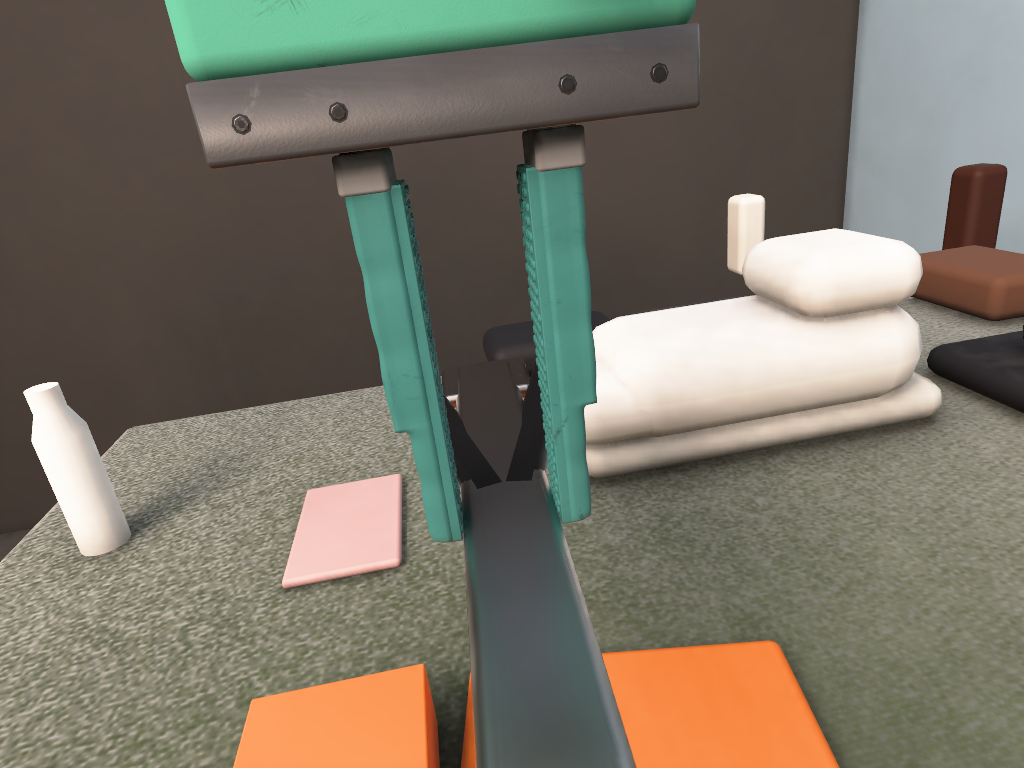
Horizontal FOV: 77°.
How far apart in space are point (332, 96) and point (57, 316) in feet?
7.15

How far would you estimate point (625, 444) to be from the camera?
0.56 meters

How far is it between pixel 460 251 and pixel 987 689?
1825mm

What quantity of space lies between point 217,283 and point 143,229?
242 mm

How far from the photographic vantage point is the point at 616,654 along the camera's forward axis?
1.213 ft

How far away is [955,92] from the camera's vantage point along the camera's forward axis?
5.442ft

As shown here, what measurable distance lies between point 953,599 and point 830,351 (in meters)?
0.21

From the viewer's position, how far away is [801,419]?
57.2 centimetres

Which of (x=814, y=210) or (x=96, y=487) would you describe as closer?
(x=96, y=487)

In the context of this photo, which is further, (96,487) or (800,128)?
(800,128)

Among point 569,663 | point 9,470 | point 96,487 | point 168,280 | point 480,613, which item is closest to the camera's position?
point 569,663

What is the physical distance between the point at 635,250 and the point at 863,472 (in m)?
1.65

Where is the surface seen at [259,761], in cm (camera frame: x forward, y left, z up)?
(29.6, 11.7, -17.4)

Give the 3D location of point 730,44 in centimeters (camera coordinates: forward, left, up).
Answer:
(192.5, -65.7, 102.0)

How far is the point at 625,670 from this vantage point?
0.36m

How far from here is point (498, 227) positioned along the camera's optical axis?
6.593 ft

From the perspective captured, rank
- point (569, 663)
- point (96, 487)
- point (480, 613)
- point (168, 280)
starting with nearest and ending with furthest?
point (569, 663) → point (480, 613) → point (96, 487) → point (168, 280)

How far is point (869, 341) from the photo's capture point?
54.1 centimetres

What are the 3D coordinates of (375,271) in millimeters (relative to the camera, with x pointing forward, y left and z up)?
(187, 40, 33)

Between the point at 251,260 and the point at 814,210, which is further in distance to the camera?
the point at 814,210

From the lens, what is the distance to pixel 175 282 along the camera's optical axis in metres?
1.92

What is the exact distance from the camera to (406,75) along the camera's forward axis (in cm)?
15.9

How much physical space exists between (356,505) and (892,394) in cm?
49.4
